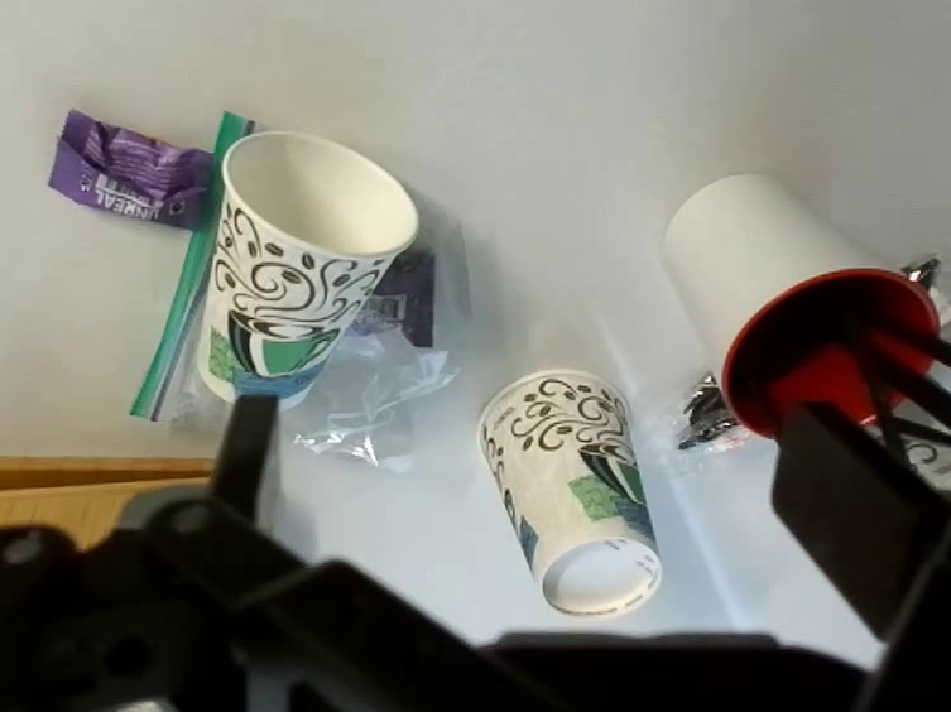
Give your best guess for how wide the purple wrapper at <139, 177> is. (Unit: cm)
4.0 cm.
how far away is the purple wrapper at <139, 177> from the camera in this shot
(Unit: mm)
432 mm.
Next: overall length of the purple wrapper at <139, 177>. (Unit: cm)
7.1 cm.
